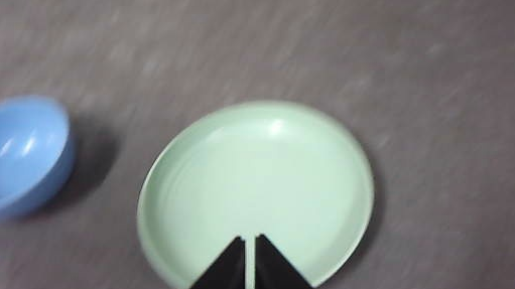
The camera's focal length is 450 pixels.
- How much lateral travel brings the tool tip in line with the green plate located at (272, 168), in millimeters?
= 23 right
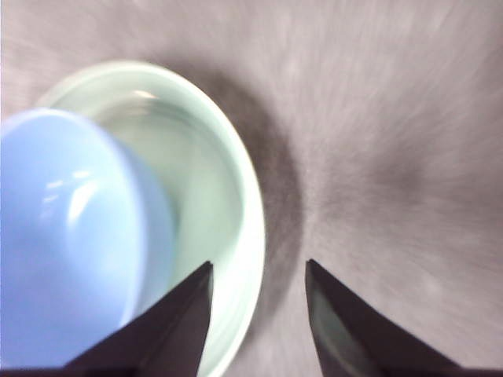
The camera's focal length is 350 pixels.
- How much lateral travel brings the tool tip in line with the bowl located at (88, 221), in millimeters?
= 108 left
